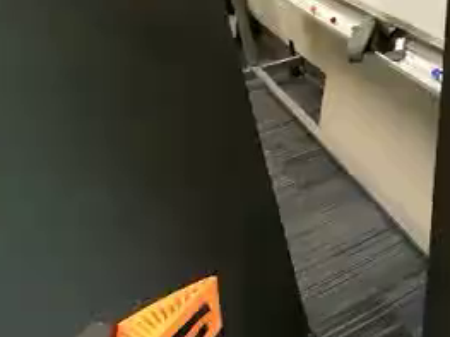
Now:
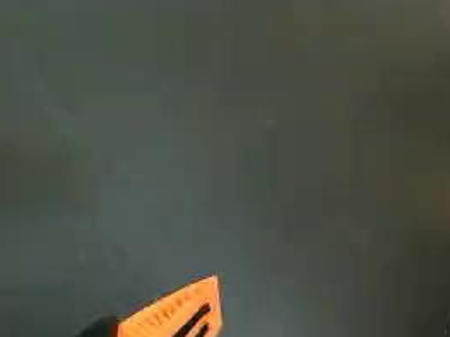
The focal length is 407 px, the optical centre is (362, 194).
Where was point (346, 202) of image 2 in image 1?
[51, 171]
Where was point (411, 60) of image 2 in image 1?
[92, 47]
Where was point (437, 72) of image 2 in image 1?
[137, 57]
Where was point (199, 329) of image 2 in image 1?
on the gripper
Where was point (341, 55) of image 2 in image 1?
out of view
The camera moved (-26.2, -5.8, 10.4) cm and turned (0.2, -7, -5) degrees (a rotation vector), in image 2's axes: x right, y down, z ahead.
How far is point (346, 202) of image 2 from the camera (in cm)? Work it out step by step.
Match in image 1: (51, 171)
Lens distortion: small
Corrected for the turn = (51, 171) rotated by (-0.2, 7, 5) degrees = (126, 151)
Disparity in x = 126 - 346 = -220 px
Pixels from centre = 126 - 362 = -236 px
Depth = (focal length × move right - pixels from centre × move ahead) / disparity = (407 × (-26.2) - (-236) × 10.4) / (-220) = (-10663.4 - (-2454.4)) / (-220) = -8209 / (-220) = 37.3 cm
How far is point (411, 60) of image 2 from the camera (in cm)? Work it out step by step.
Match in image 1: (92, 47)
Lens distortion: small
Corrected for the turn = (92, 47) rotated by (-0.2, 7, 5) degrees = (171, 39)
Disparity in x = 171 - 411 = -240 px
Pixels from centre = 171 - 362 = -191 px
Depth = (focal length × move right - pixels from centre × move ahead) / disparity = (407 × (-26.2) - (-191) × 10.4) / (-240) = (-10663.4 - (-1986.4)) / (-240) = -8677 / (-240) = 36.2 cm
